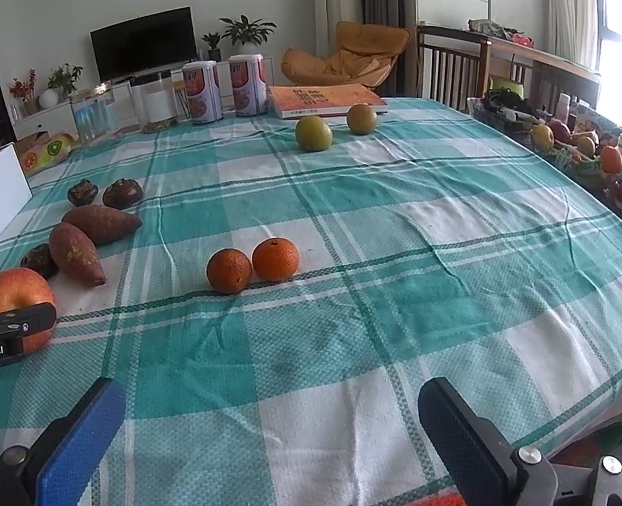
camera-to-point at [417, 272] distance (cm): 26.5
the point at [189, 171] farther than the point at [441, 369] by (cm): 23.1
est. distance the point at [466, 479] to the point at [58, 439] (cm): 10.8
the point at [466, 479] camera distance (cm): 7.2
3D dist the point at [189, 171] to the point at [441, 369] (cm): 37.6
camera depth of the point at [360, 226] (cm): 31.8
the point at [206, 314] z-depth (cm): 23.0
